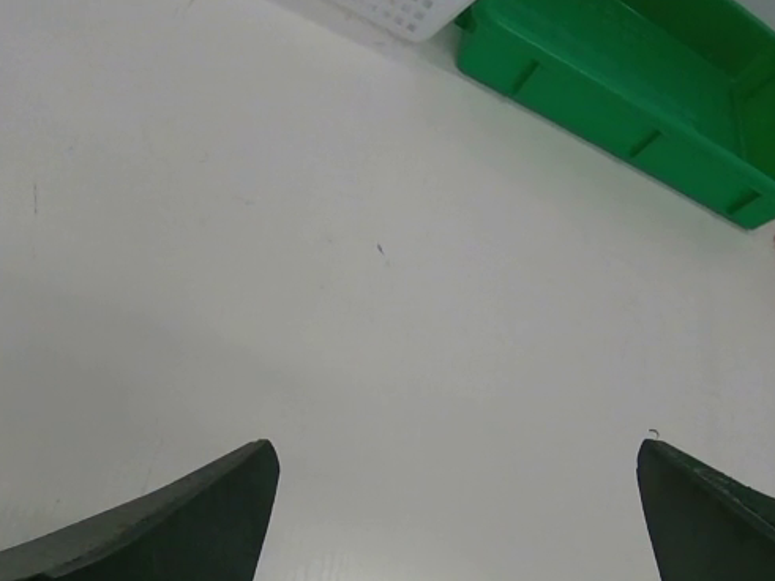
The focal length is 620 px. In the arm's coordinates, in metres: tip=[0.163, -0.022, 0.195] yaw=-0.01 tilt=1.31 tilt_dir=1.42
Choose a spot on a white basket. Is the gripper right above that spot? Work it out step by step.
White basket: pixel (414, 16)
Going straight down, the gripper lands at: (281, 544)
Error right in the image ≈ 0.047 m
Error up in the image ≈ 0.366 m
Image right, in the arm's axes = (cos(yaw), sin(yaw)) = (cos(-0.01), sin(-0.01)) = (1.000, -0.010)
Image up, in the arm's axes = (-sin(yaw), cos(yaw)) = (0.010, 1.000)
Move = error right · image right + error up · image up = 0.047 · (1.000, -0.010) + 0.366 · (0.010, 1.000) = (0.051, 0.366) m
Goal = tip + move = (0.163, -0.022) + (0.051, 0.366) = (0.214, 0.344) m
Distance to move = √(0.051² + 0.366²) = 0.370 m
Lined up (within 0.02 m)? 0.370 ≥ 0.02, so no
